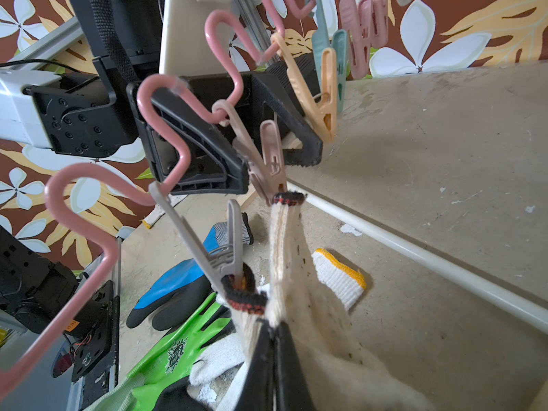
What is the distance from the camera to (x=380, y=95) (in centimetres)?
46.0

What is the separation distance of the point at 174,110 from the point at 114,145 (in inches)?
5.54

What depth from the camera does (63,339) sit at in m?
0.456

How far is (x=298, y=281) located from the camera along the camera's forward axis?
10.7 cm

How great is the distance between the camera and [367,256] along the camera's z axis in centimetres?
26.5

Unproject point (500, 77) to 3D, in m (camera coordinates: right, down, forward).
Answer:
(0.322, -0.170, 0.330)

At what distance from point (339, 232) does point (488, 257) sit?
0.144 m

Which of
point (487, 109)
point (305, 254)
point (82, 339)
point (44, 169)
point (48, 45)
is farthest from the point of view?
point (44, 169)

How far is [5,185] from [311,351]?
0.811m

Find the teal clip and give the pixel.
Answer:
[342, 42]

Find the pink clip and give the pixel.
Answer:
(367, 35)

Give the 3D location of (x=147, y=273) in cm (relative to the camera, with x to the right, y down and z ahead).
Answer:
(-27.1, 13.5, 49.4)

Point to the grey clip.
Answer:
(236, 240)

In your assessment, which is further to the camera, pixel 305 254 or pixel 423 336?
pixel 423 336

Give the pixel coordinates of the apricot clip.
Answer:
[321,100]

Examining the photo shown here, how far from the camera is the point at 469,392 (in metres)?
0.164

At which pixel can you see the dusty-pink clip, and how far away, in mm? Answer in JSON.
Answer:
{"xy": [268, 156], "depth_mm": 150}

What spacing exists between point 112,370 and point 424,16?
75.7cm

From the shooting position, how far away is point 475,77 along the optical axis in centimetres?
35.3

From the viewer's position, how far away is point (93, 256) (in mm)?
696

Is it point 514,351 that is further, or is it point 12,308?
point 12,308

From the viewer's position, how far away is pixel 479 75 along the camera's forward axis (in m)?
0.352
